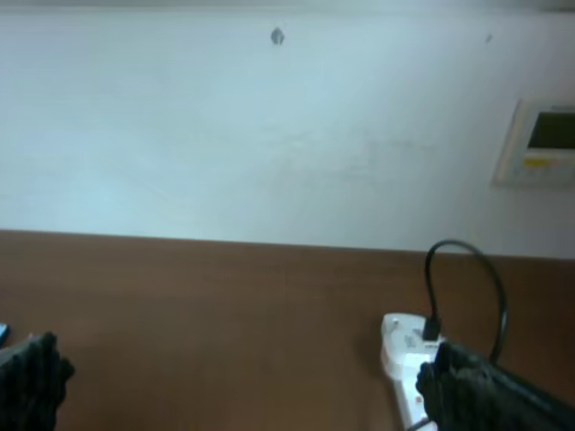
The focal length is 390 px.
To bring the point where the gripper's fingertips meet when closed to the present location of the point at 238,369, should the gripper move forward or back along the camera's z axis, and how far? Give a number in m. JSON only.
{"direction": "forward", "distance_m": 0.354}

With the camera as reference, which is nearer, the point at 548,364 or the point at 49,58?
the point at 548,364

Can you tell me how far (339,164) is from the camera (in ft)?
2.026

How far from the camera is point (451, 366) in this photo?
0.090m

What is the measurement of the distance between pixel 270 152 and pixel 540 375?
44.5cm

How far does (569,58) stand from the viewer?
0.545 m

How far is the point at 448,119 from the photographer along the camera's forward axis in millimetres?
585

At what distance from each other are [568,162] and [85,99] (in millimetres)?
722

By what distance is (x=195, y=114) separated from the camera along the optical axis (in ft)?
1.895

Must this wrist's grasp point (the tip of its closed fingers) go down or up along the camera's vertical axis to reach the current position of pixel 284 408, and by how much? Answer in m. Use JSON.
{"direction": "down", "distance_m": 0.168}

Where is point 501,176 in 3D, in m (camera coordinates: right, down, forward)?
(0.322, -0.059, 0.621)

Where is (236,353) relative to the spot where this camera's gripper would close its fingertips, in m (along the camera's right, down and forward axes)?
(-0.053, 0.133, 0.373)

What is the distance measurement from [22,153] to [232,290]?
16.62 inches

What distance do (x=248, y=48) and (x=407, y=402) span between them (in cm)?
47.3

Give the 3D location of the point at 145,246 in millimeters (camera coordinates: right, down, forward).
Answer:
(-249, 53, 660)

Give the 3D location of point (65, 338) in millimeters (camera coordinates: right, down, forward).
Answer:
(-282, 156, 466)

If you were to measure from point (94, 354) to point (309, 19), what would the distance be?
50.8 centimetres

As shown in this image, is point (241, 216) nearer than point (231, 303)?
No

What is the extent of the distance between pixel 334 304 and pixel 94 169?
1.452 ft

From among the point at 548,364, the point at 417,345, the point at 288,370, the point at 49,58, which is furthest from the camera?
the point at 49,58

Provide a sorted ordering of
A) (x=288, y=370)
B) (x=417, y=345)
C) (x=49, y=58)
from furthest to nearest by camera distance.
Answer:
(x=49, y=58) > (x=288, y=370) > (x=417, y=345)

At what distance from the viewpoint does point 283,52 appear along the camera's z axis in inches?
21.16

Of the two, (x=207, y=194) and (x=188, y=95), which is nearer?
(x=188, y=95)

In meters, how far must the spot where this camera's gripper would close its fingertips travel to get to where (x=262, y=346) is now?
0.407

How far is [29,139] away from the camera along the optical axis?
59.3 cm

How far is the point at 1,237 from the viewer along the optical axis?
652 mm

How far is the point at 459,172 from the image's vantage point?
2.052 feet
